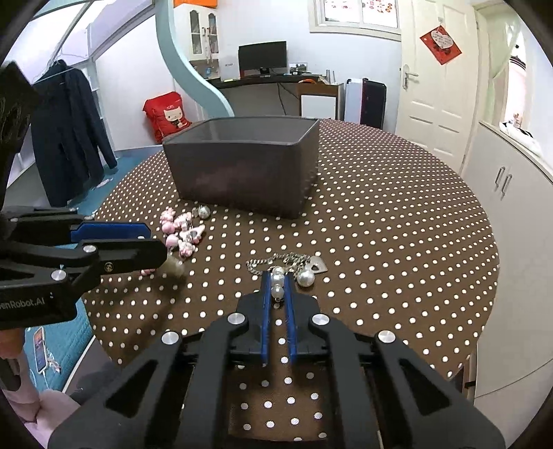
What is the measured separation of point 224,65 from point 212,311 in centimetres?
253.0

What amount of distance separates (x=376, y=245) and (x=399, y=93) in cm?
214.4

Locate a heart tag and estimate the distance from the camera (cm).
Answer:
[318, 265], 14.6 cm

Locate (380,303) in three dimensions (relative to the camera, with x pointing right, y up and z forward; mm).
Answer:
(66, -50, 119)

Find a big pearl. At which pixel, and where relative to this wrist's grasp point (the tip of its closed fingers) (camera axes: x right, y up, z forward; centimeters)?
[306,277], offset (1.8, 0.3, 0.3)

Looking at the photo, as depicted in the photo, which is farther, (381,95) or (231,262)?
(381,95)

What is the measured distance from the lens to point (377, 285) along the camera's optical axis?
0.129 m

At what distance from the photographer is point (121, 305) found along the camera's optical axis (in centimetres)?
12.1

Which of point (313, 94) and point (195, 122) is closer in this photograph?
point (313, 94)

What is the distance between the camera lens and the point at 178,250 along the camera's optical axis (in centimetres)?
16.5

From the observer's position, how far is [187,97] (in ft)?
5.569

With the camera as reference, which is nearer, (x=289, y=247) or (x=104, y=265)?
(x=104, y=265)

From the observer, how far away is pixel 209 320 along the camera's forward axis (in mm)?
118

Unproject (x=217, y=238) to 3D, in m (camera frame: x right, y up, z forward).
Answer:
(-0.049, -0.011, 0.173)

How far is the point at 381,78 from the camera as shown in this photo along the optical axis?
147.9 cm

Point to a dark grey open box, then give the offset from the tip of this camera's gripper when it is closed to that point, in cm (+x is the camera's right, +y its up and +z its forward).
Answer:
(242, 173), offset (-3.0, 8.0, 4.3)

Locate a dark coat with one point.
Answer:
(69, 138)

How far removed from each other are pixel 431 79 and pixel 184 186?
7.213 feet

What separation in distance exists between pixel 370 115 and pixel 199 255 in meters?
1.729

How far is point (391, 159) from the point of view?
11.13 inches

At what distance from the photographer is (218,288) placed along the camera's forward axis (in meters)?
0.136

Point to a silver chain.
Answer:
(277,261)
